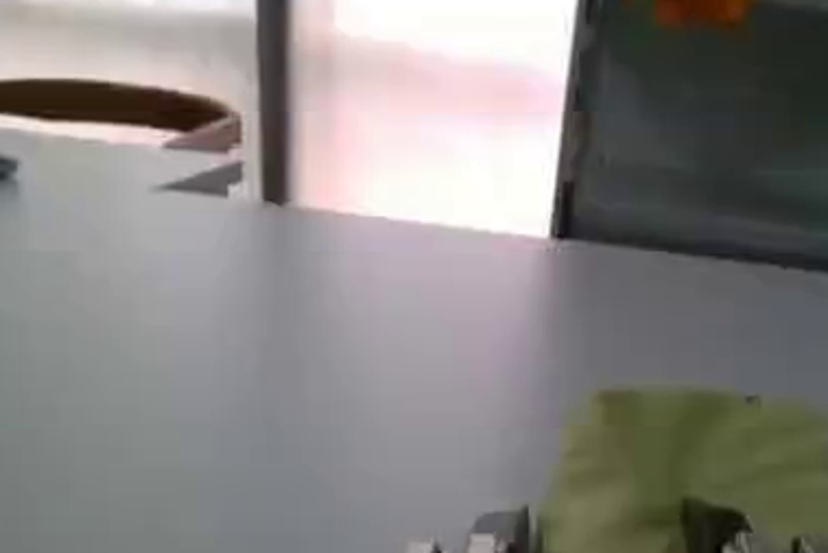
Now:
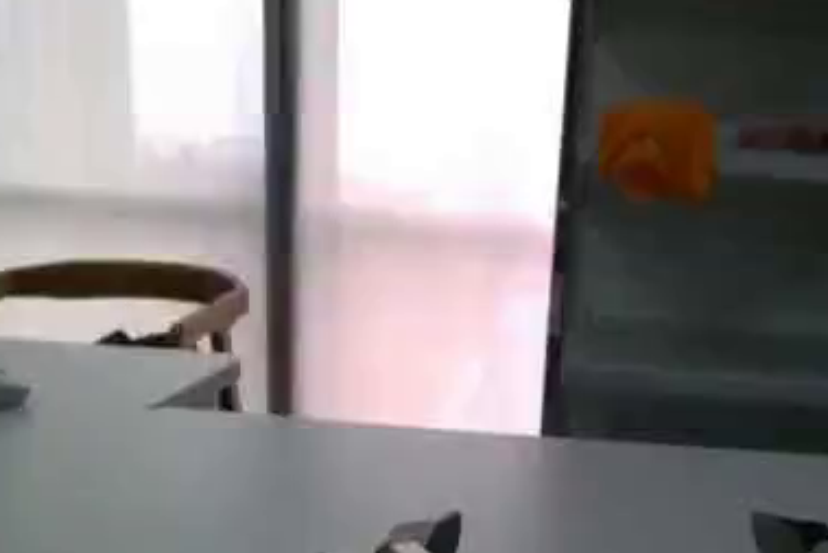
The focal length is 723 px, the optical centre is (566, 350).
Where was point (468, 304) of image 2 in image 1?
[474, 148]
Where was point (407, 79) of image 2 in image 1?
out of view
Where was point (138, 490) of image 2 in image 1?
[143, 252]
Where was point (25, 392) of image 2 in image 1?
[12, 163]
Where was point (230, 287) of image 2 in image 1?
[221, 116]
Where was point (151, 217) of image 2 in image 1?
[136, 35]
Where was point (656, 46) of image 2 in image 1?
out of view
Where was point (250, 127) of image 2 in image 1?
out of view
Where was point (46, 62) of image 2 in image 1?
out of view
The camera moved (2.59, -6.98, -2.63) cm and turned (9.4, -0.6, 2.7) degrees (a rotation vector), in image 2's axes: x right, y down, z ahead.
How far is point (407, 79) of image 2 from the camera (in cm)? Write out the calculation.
Match in image 1: out of view, so can't triangulate
Depth by eye ≈ 169.0 cm
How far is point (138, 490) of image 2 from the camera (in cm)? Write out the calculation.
Match in image 1: (143, 252)
Lens distortion: small
Corrected for the turn = (143, 252) rotated by (-9.4, 0.6, -2.7) degrees = (154, 391)
Shift in y = 391 - 490 = -99 px
Pixels from centre = 391 - 350 = 41 px
Depth = (focal length · move down - pixels from centre · move ahead) / shift = (723 · (-6.98) - 41 · (-2.63)) / (-99) = (-5046.54 - (-107.83)) / (-99) = -4938.71 / (-99) = 49.9 cm
